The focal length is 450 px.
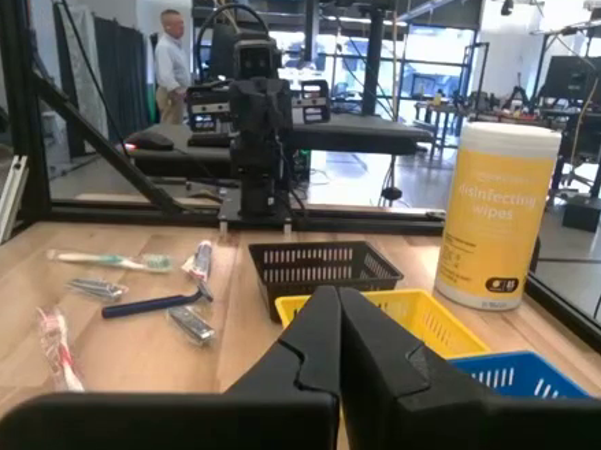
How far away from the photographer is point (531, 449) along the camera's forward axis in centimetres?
3.4

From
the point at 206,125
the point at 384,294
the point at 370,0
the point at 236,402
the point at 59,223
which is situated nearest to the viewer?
the point at 236,402

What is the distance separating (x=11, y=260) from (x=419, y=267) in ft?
1.83

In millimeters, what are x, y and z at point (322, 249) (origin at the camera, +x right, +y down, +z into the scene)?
(27, 30, 547)

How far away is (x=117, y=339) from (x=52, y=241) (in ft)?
1.01

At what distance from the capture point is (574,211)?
3.70 metres

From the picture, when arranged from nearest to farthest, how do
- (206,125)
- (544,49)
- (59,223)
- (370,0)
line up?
(206,125)
(59,223)
(370,0)
(544,49)

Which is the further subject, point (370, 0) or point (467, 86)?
point (467, 86)

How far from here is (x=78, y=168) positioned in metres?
3.75

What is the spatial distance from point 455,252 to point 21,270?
53.7 cm

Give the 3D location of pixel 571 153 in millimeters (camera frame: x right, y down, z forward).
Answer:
(2292, -602, 3738)

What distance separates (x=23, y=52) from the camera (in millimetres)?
642

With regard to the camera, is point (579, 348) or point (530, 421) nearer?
point (530, 421)

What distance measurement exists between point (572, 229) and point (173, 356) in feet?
13.50

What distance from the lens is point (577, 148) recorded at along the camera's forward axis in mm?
3734

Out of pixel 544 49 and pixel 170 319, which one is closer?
pixel 170 319

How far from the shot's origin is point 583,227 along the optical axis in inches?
145.87

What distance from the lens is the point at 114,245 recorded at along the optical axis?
0.65 m

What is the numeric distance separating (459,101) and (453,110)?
96 millimetres

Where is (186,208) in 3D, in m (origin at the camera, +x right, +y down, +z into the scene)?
(-0.196, -0.028, 0.767)

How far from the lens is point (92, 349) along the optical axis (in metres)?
0.41

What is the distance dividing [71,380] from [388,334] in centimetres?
35.4

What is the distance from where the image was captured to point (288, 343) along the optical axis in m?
0.07
